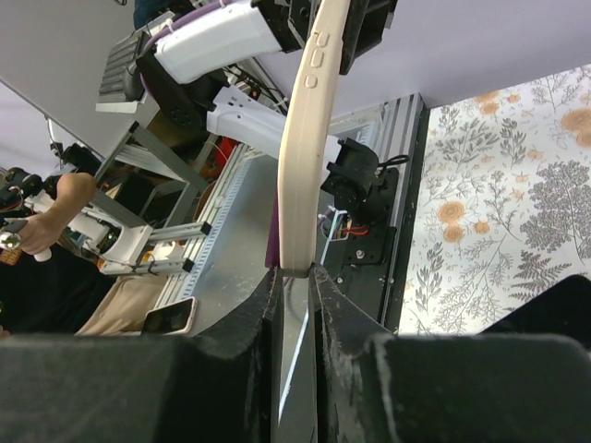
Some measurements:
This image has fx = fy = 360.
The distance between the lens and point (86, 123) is 2.0 m.
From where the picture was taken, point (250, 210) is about 0.9 m away.
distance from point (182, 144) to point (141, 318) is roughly 2.2 m
